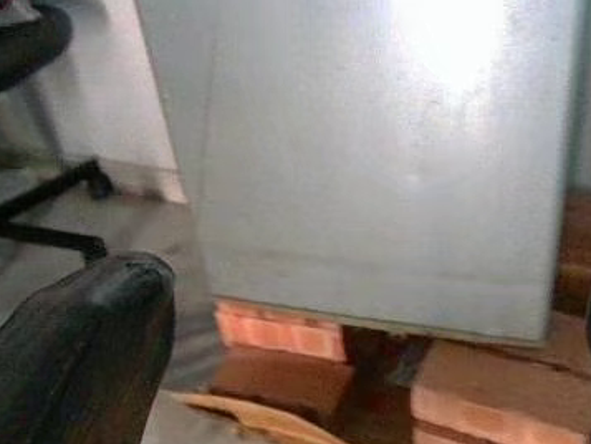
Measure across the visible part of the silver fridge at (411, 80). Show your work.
Actual span ≈ 45.9 cm
Edges: (148, 51), (569, 98)
Span in pixels = √((569 − 148)² + (98 − 51)²) = 424 px
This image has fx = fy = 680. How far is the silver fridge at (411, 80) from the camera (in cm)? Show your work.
Distance from the camera = focal length × actual span / span in pixels = 680 × 45.9 / 424 = 73.6 cm
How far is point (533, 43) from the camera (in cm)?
61.3
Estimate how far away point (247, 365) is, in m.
1.044
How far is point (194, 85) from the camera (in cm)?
77.6
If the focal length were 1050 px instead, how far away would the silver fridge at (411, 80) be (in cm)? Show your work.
Distance from the camera = focal length × actual span / span in pixels = 1050 × 45.9 / 424 = 113.7 cm
